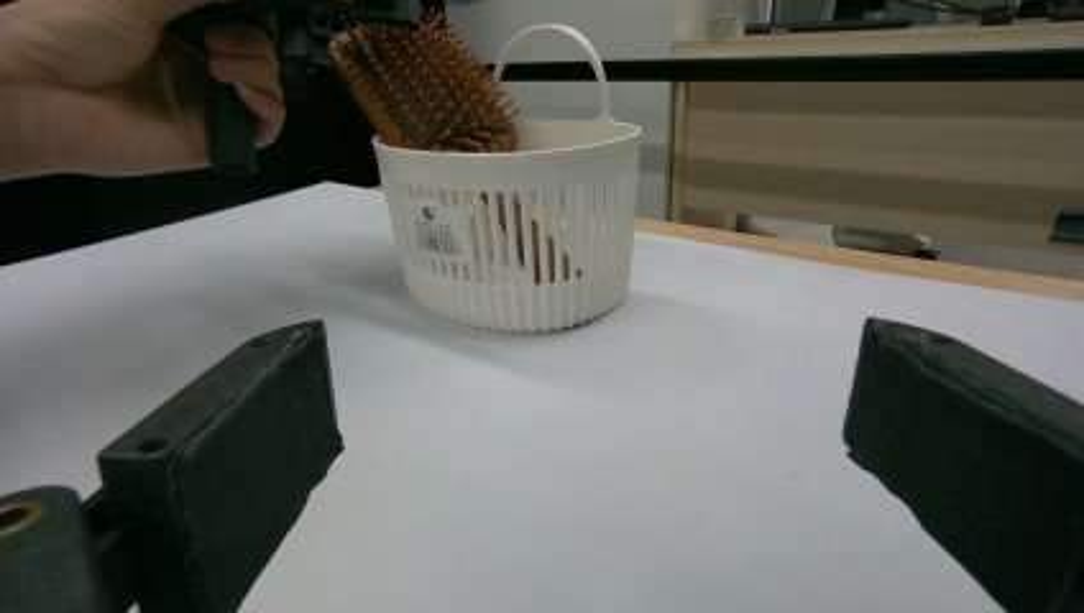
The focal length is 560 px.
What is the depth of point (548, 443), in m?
0.230
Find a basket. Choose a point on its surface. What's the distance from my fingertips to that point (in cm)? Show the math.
Where the fingertips would meet: pixel (584, 338), depth ≈ 11.2 cm
Basket: pixel (512, 256), depth ≈ 28.6 cm
Forward = object depth - fingertip depth = 28.6 - 11.2 = 17.4 cm
Right of the fingertips ≈ -2.3 cm
Down from the fingertips ≈ -3.2 cm
Straight-line distance = sqrt(forward^2 + right^2 + down^2) = sqrt(17.4^2 + (-2.3)^2 + (-3.2)^2) = 17.8 cm
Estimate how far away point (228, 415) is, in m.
0.068
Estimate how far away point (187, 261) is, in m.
0.449
